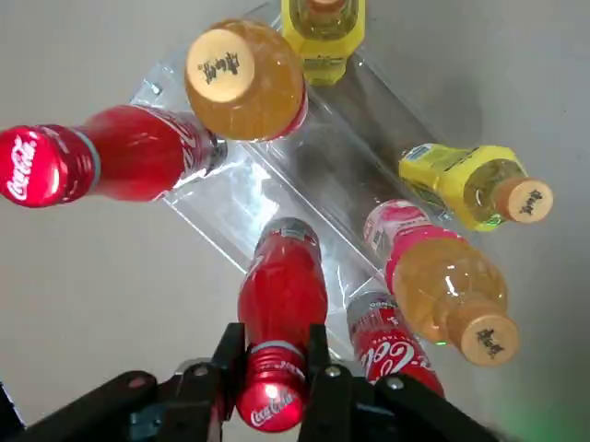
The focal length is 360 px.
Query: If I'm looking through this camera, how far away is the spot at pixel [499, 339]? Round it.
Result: That's 17 cm.
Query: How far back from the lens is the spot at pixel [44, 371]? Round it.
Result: 53 cm or so.
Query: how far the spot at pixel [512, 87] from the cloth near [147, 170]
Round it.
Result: I can't find the cloth in this picture.
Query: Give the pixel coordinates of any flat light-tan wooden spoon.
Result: I can't find the flat light-tan wooden spoon in this picture.
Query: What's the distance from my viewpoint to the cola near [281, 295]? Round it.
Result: Depth: 18 cm.
